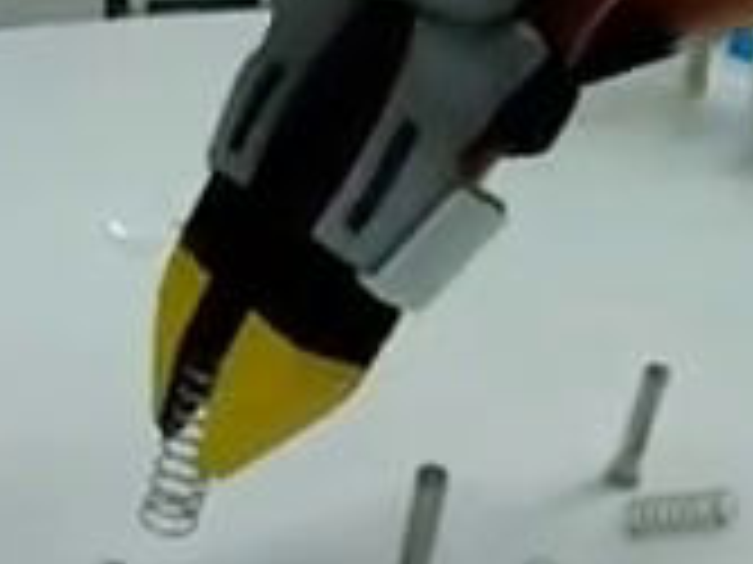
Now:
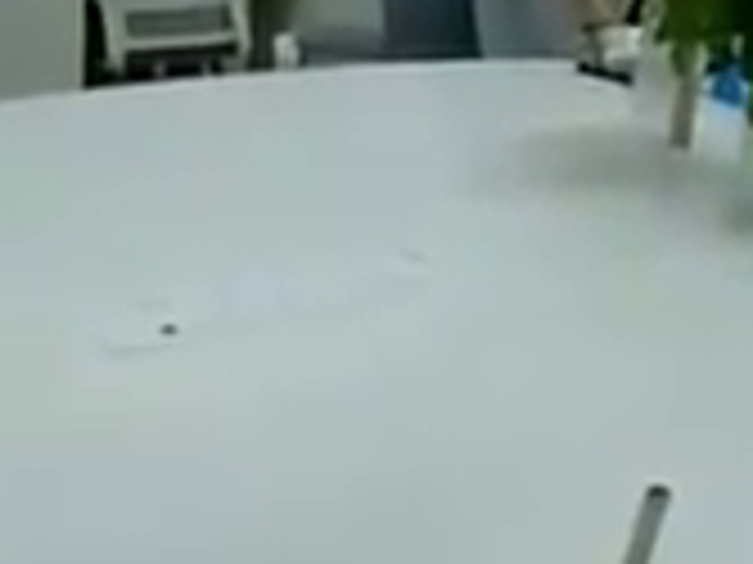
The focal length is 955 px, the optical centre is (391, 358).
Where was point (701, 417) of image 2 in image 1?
[707, 322]
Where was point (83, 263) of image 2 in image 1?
[100, 167]
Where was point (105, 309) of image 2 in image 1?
[121, 206]
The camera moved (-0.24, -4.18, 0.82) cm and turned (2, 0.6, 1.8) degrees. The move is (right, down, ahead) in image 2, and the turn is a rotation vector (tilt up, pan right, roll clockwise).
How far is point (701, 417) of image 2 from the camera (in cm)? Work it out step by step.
Same point in image 1: (707, 322)
Lens distortion: too large to triangulate
Depth by eye ≈ 55.6 cm
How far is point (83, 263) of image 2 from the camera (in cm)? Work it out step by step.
Same point in image 1: (100, 167)
Lens distortion: too large to triangulate
Depth by eye ≈ 66.5 cm
